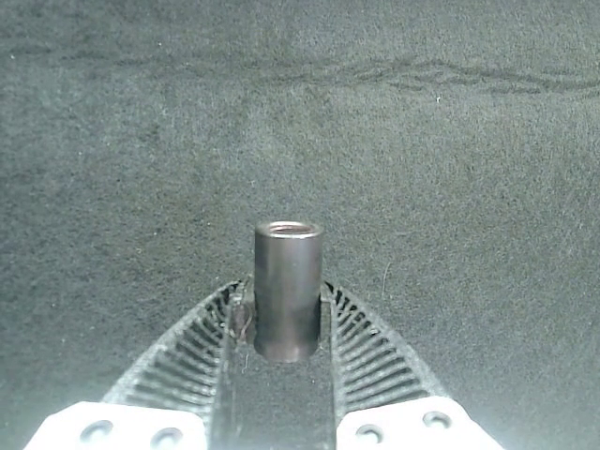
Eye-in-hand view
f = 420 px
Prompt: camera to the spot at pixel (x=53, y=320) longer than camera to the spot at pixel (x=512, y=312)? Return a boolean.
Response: false

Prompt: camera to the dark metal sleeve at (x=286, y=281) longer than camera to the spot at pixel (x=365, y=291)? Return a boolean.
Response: false

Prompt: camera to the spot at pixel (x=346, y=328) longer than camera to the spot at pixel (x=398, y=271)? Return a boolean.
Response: false

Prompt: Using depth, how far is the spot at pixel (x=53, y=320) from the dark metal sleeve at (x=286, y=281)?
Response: approximately 7.8 cm

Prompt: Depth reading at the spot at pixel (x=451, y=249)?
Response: approximately 18.5 cm

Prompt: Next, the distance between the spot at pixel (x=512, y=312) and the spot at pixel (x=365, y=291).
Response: approximately 7.0 cm

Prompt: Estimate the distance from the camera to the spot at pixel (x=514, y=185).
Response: approximately 20.5 cm

